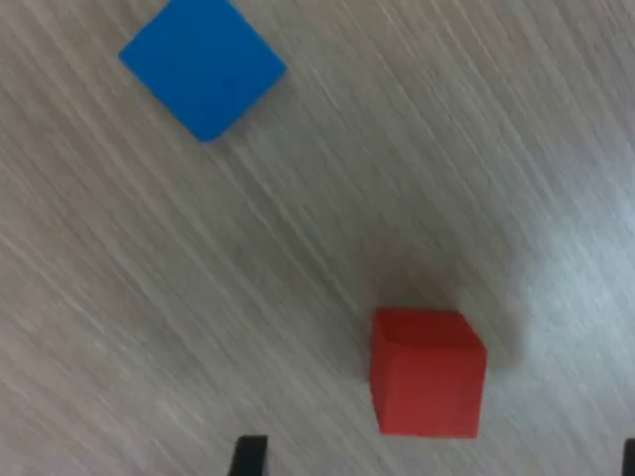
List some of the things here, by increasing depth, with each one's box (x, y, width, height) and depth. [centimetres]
- blue cube: [119, 0, 167, 141], 13.0 cm
- red cube: [370, 308, 116, 130], 15.0 cm

